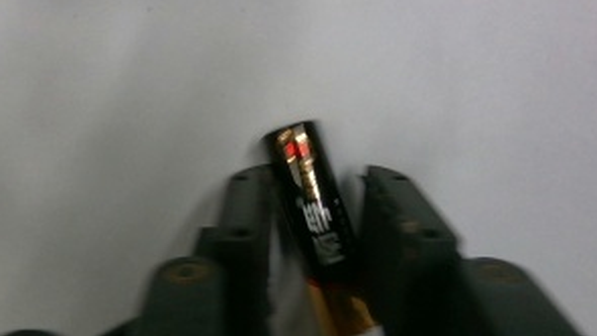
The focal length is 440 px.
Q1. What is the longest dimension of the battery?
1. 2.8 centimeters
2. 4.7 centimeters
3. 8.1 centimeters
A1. 2

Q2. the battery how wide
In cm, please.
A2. 1.2 centimeters

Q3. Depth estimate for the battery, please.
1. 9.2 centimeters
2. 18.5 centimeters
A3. 1

